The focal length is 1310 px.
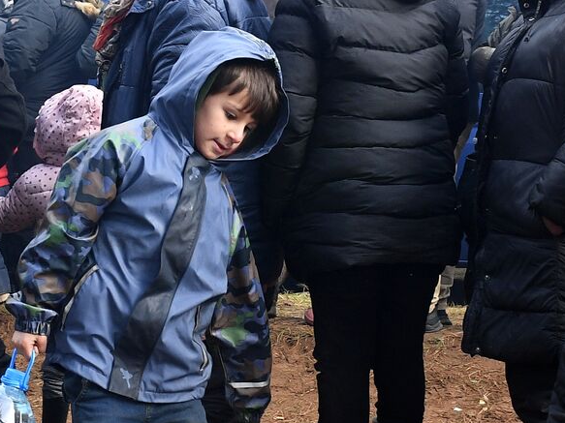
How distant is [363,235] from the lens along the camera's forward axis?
4177 millimetres

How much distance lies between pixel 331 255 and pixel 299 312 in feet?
13.9

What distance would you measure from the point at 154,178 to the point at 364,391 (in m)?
1.22

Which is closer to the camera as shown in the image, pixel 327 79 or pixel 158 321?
pixel 158 321

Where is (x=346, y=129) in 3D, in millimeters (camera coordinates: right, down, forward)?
(207, -266, 4233)

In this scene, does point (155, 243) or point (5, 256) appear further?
point (5, 256)

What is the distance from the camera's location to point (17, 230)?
6.32 metres

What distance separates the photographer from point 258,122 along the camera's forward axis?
3.79 m

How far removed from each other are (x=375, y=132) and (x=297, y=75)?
31 cm

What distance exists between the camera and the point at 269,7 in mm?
6025

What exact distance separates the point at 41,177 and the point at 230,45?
2.63 meters

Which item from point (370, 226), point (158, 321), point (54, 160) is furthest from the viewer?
point (54, 160)

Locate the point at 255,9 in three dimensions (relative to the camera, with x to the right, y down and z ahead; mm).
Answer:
(-94, -717, 4683)

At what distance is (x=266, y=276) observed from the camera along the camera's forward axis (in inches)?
181

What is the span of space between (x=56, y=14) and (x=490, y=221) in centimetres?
488

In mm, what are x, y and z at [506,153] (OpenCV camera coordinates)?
(677, -177, 3928)

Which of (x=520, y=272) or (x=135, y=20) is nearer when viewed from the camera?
(x=520, y=272)

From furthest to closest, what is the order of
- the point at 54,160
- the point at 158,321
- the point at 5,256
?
the point at 5,256, the point at 54,160, the point at 158,321

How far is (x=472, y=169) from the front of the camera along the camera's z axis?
429cm

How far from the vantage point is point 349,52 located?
420 centimetres

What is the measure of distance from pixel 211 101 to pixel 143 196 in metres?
0.34

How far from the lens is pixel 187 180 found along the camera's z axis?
3.61 metres

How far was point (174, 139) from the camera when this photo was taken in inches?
143
